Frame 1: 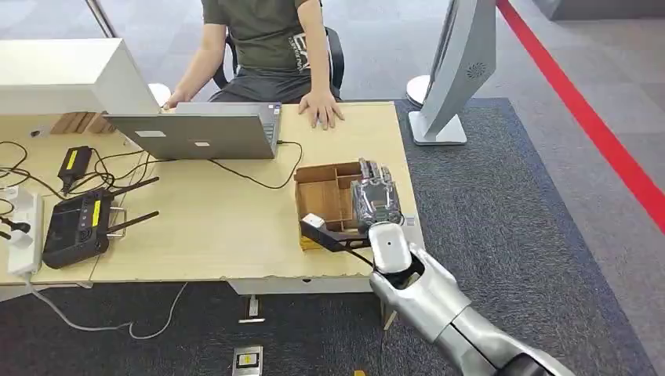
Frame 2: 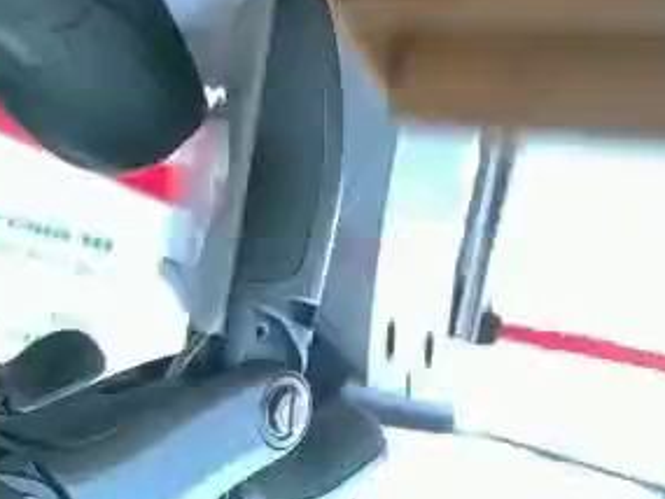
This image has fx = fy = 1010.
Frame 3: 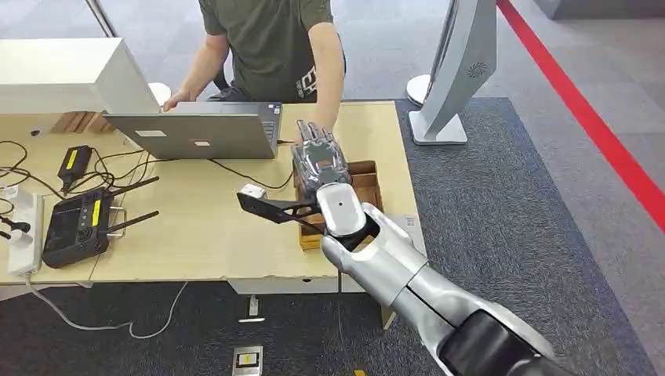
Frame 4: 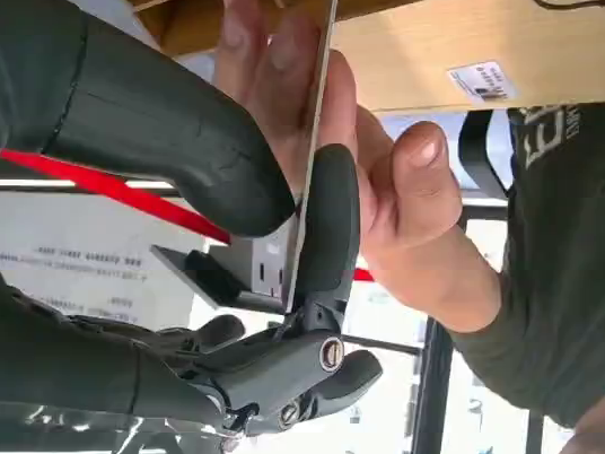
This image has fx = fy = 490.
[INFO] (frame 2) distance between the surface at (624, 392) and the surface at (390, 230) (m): 2.43
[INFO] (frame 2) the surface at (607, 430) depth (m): 3.52
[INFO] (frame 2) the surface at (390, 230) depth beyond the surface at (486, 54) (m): 1.09
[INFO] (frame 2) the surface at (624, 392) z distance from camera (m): 3.53
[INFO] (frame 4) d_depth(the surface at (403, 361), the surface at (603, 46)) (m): 2.98
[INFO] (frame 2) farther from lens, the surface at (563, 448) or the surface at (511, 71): surface at (563, 448)
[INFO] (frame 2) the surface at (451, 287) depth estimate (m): 1.46
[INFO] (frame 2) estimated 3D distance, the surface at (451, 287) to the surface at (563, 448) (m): 2.26
